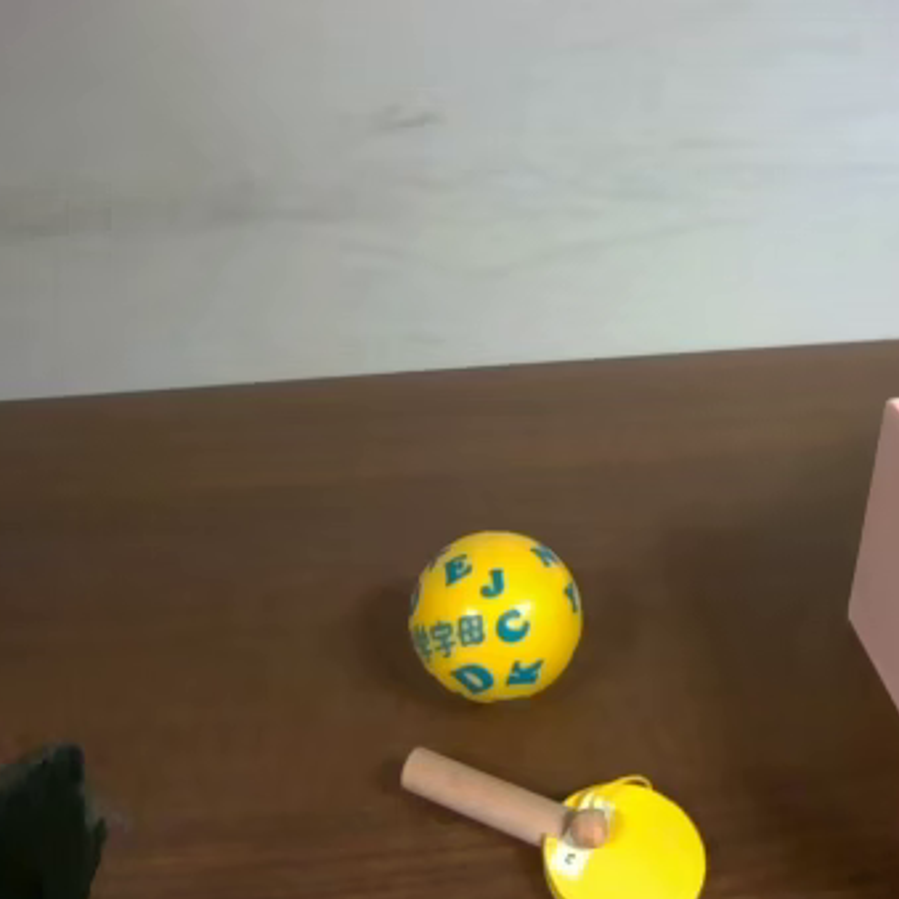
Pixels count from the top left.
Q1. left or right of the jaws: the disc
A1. Confirmed: right.

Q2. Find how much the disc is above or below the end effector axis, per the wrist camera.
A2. Roughly 0.149 metres down.

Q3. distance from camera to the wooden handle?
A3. Looks like 0.274 metres.

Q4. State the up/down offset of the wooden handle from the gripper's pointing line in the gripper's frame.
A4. Estimate: 0.146 metres down.

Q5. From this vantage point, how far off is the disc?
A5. It's 0.256 metres away.

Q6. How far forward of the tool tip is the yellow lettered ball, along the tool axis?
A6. Roughly 0.195 metres.

